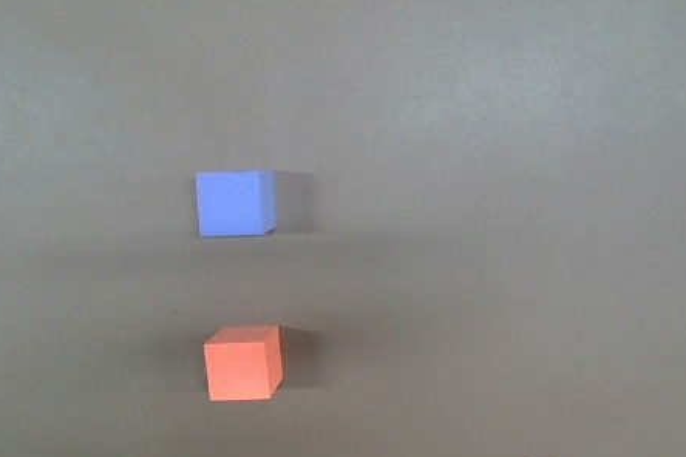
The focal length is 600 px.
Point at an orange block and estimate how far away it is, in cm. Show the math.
Position in the image: (244, 360)
Edge pixels: (206, 365), (283, 362)
Apparent size = sqrt((283 - 206)^2 + (365 - 362)^2) = 77 px
Physical size ≈ 8.1 cm
Distance from the camera = focal length * physical size / apparent size = 600 * 8.1 / 77 = 63.1 cm
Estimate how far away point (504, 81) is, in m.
0.594
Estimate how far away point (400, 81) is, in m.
0.598
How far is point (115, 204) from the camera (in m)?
0.633
